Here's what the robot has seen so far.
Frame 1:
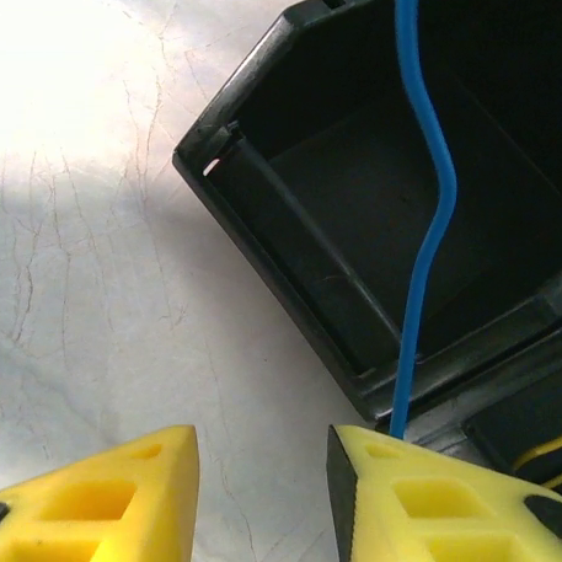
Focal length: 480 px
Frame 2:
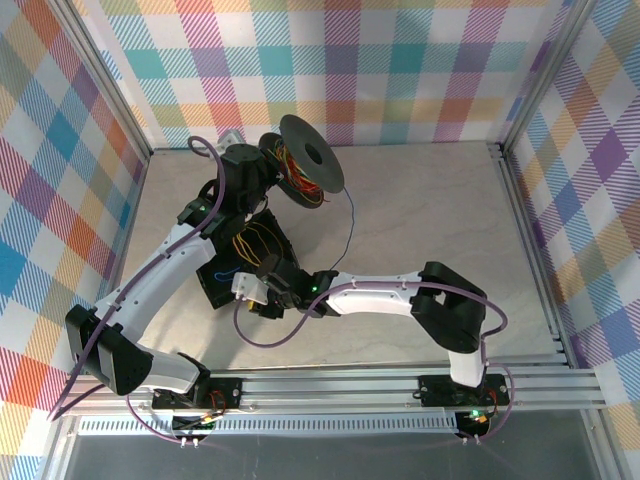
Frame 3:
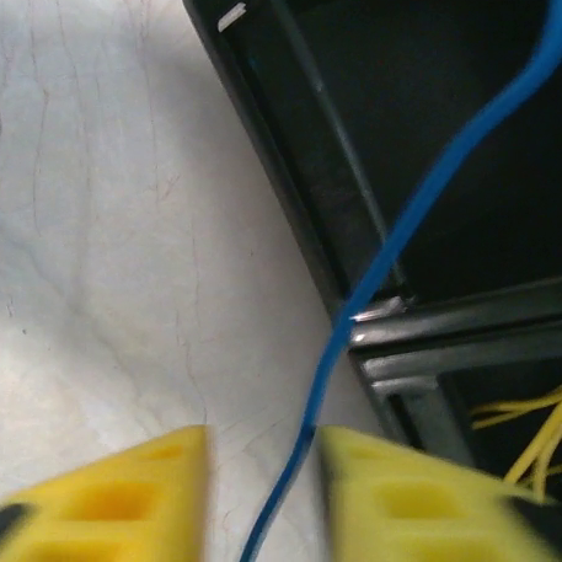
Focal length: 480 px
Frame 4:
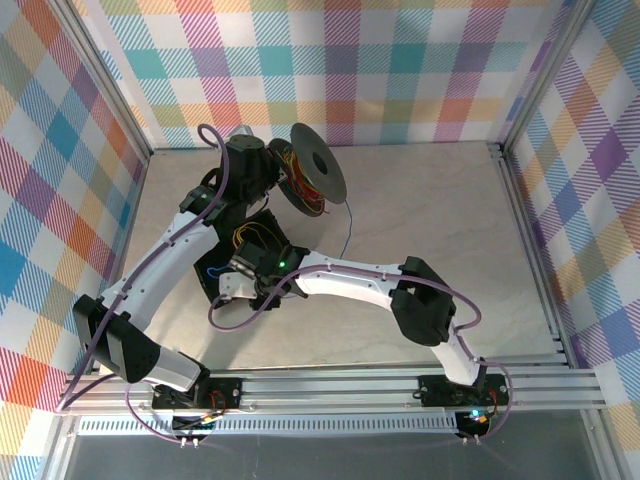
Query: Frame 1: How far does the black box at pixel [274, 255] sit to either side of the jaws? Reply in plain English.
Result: Around 4 mm to the right.
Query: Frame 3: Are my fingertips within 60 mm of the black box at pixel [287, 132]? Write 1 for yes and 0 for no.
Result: 0
